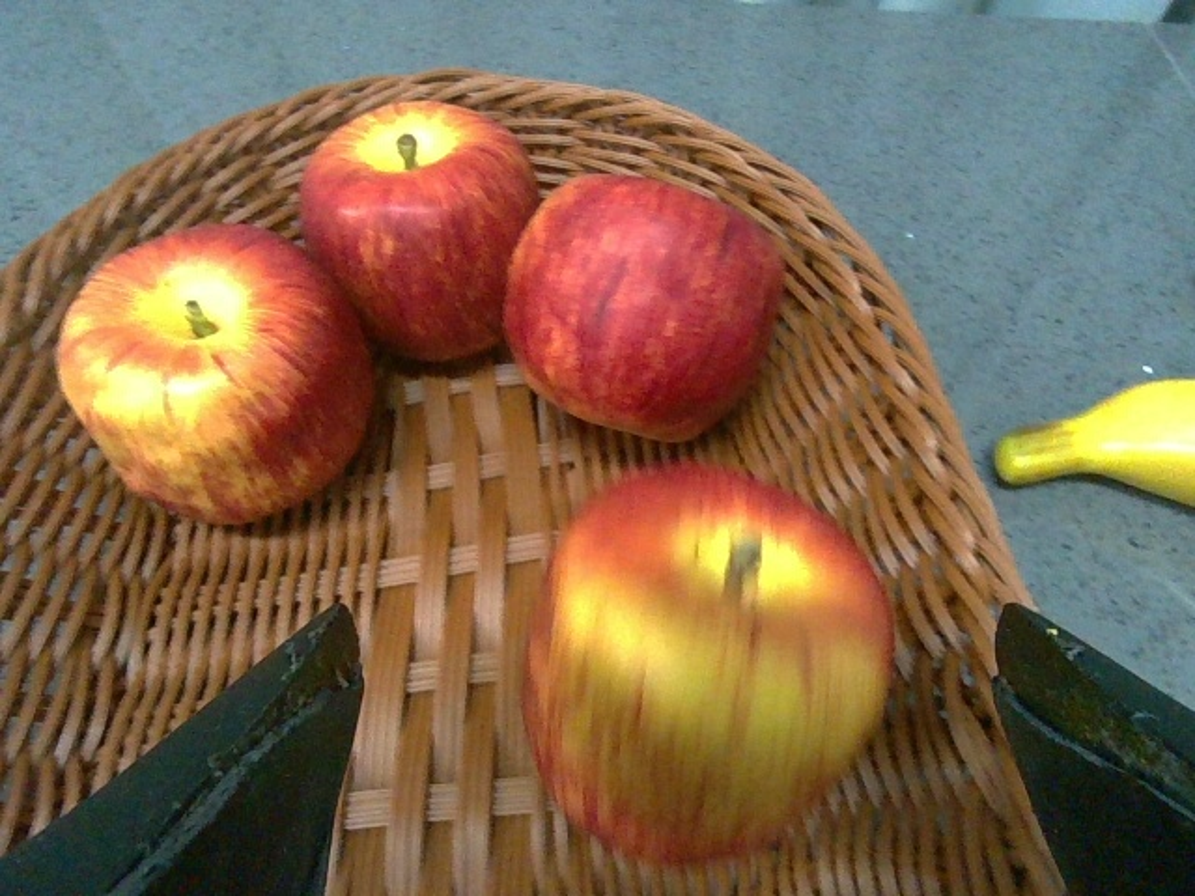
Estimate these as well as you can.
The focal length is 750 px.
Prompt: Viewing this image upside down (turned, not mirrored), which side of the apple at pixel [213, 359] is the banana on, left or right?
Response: Left

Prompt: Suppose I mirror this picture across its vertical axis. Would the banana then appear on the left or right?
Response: Left

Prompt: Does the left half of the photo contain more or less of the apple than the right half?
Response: More

